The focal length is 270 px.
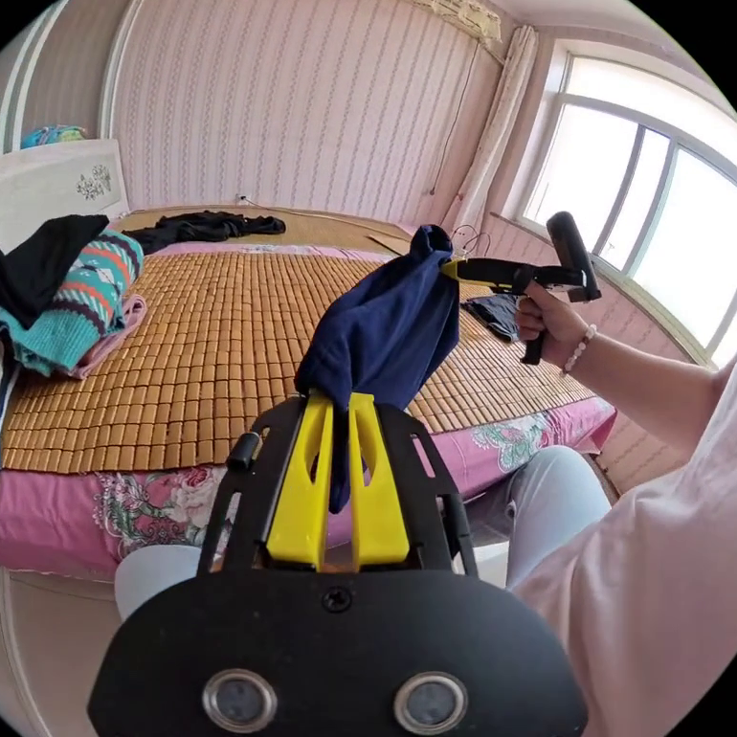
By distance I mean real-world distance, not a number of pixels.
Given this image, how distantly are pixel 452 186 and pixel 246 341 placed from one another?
2.375m

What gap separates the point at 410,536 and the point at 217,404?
41.3 centimetres

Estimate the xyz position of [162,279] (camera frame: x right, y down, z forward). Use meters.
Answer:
(-0.618, -0.286, 0.645)

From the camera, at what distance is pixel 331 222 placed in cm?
156.1

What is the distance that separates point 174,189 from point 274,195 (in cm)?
73.3

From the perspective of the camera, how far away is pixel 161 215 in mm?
1188

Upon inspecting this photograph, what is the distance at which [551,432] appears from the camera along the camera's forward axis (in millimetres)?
593

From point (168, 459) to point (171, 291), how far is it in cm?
53.3

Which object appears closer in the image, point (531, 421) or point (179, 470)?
point (179, 470)

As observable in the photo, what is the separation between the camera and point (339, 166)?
1.665 metres

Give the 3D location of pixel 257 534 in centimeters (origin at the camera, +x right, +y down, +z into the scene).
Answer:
(-2.8, 4.3, 5.7)

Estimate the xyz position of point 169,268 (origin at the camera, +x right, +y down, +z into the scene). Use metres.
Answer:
(-0.643, -0.344, 0.703)

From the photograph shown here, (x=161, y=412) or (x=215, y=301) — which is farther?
(x=215, y=301)

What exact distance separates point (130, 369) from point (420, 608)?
0.564 m

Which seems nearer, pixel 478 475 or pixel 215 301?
pixel 478 475

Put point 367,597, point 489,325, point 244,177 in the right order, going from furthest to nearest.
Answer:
point 244,177, point 489,325, point 367,597

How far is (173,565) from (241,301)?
0.604 metres

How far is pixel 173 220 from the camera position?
34.90 inches

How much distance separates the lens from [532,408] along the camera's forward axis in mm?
632

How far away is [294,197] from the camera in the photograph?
172.3 cm

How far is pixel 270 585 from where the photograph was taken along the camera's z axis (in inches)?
1.67

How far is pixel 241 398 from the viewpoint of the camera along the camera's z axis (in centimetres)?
41.3

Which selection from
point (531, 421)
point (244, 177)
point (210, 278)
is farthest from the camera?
point (244, 177)
